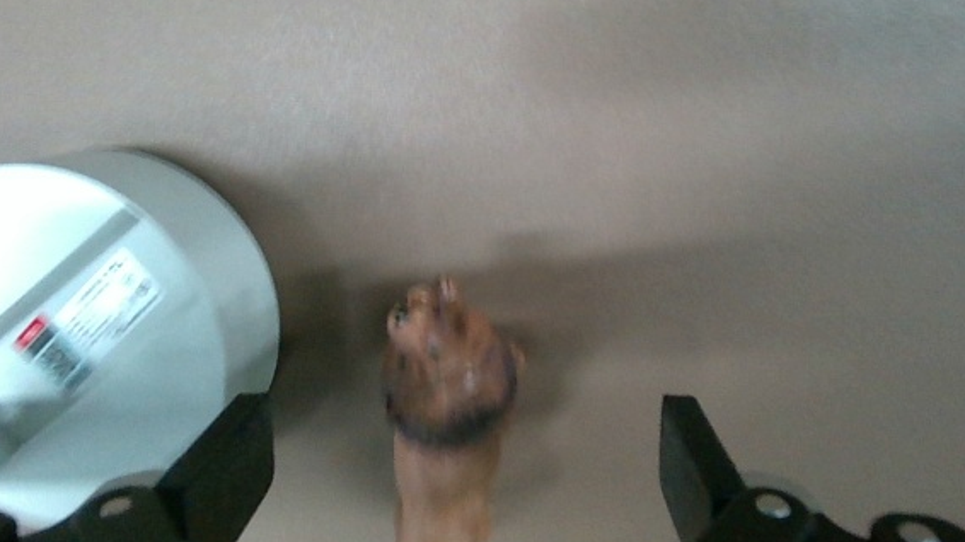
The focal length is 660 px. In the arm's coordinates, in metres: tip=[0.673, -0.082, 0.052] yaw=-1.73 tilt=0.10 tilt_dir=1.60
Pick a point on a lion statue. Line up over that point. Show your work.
Lion statue: pixel (449, 418)
Spot straight below the gripper: (466, 436)
Gap right in the image ≈ -0.002 m
Gap up in the image ≈ 0.011 m
Image right, in the arm's axes = (cos(yaw), sin(yaw)) = (cos(-1.73), sin(-1.73)) = (-0.159, -0.987)
Image up, in the arm's axes = (-sin(yaw), cos(yaw)) = (0.987, -0.159)
Move = gap right × image right + gap up × image up = -0.002 × (-0.159, -0.987) + 0.011 × (0.987, -0.159) = (0.011, 0.000) m
New position = tip + move = (0.673, -0.082) + (0.011, 0.000) = (0.684, -0.082) m
Distance to move = √(0.011² + 0.000²) = 0.011 m
Lined up before the move (within 0.02 m)? 0.011 < 0.02, so yes
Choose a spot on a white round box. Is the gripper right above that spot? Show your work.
White round box: pixel (111, 299)
Spot straight below the gripper: (466, 436)
Gap right in the image ≈ -0.115 m
Gap up in the image ≈ 0.026 m
Image right, in the arm's axes = (cos(yaw), sin(yaw)) = (cos(-1.73), sin(-1.73)) = (-0.159, -0.987)
Image up, in the arm's axes = (-sin(yaw), cos(yaw)) = (0.987, -0.159)
Move = gap right × image right + gap up × image up = -0.115 × (-0.159, -0.987) + 0.026 × (0.987, -0.159) = (0.044, 0.109) m
New position = tip + move = (0.673, -0.082) + (0.044, 0.109) = (0.717, 0.027) m
Distance to move = √(0.044² + 0.109²) = 0.118 m
Lined up (within 0.02 m)? 0.118 ≥ 0.02, so no
